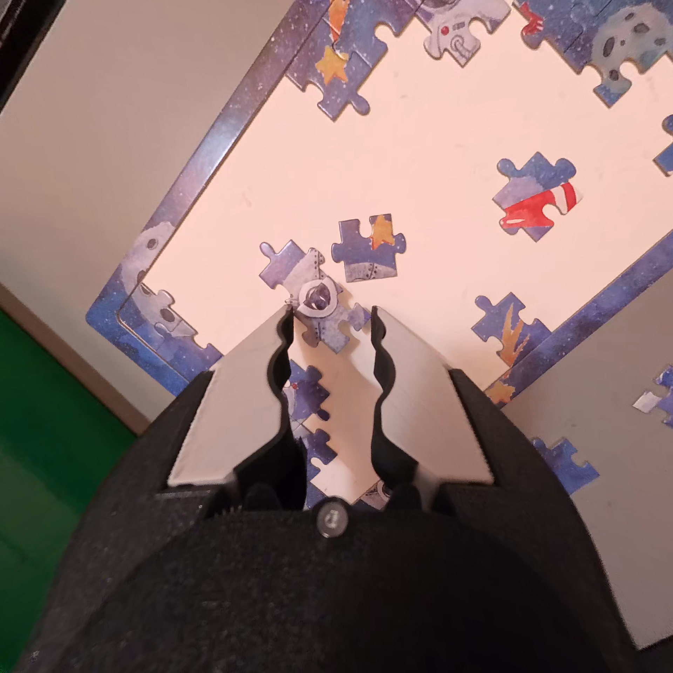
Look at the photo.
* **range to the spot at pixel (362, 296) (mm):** 155
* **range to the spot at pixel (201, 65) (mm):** 139
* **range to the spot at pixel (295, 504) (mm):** 183
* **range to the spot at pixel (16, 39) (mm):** 145
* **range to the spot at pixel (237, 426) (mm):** 73
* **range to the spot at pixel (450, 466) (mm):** 64
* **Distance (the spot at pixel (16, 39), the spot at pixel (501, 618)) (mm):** 289
